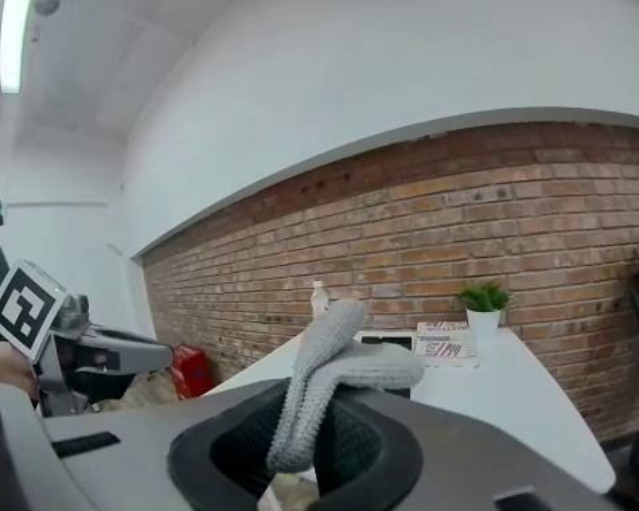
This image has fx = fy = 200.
[request] camera to point (182,397) distance pls
Report lengths in millimeters. Digits only.
[reply] 1172
[request] farther from camera: the point at (332,367) than point (219,375)?
[reply] No.
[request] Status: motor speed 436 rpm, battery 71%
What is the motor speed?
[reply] 436 rpm
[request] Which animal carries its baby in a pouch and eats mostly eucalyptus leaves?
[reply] A koala
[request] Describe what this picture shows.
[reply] A wide-angle view of a room with a brick wall, a white table holding a potted plant and some papers, and a grey knitted-looking item in front over a dark opening in a grey surface.
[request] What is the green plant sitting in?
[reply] A white pot
